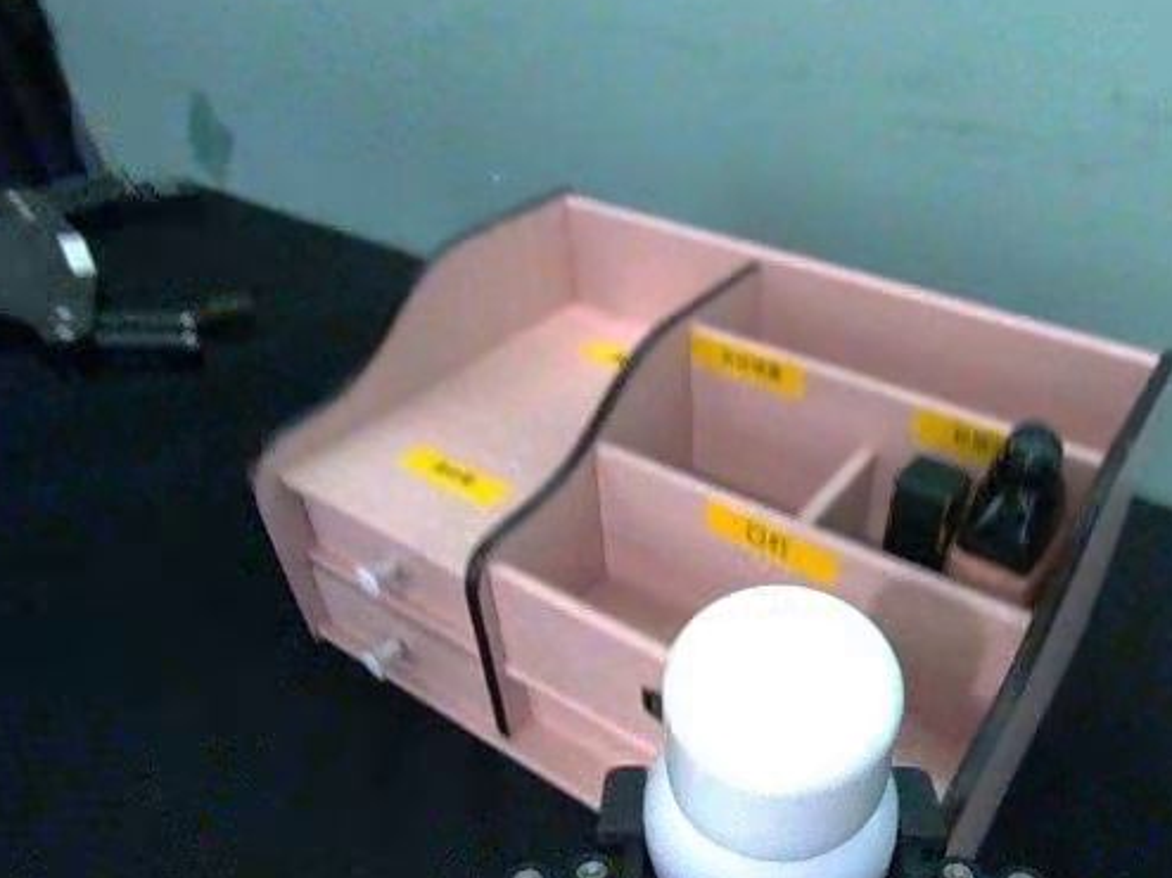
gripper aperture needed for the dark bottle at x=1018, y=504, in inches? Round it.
The dark bottle at x=1018, y=504: about 1 inch.

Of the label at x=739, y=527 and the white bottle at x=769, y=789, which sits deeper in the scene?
The label is further away.

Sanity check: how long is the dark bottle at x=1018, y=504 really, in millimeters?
Around 41 millimeters long.

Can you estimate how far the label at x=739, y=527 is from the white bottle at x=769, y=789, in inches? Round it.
They're about 8 inches apart.

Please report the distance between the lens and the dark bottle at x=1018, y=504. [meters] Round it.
The depth is 0.27 meters.

